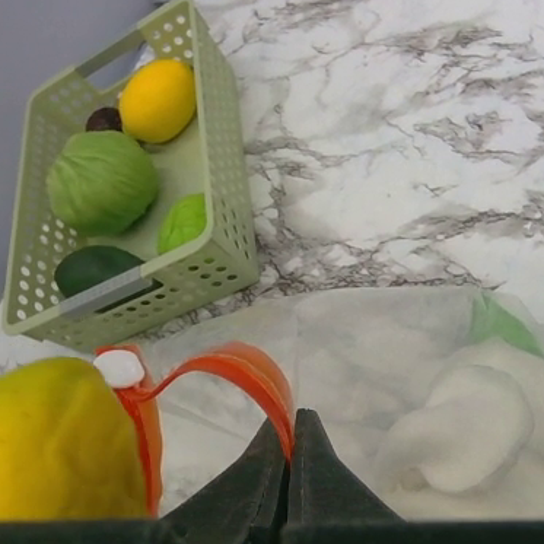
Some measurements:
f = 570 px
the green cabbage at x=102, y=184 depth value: 0.492 m.
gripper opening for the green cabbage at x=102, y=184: 0.087 m.
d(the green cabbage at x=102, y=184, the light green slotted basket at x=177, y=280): 0.135 m.
